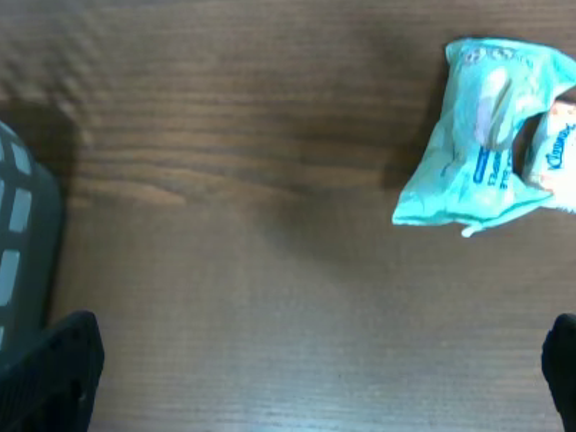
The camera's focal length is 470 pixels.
Please estimate how far the teal packet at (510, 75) lies ahead of the gripper tips along its pointing axis. 0.17 metres
Could you work out how far sideways the hand has to go to line up with the teal packet? 0.10 metres right
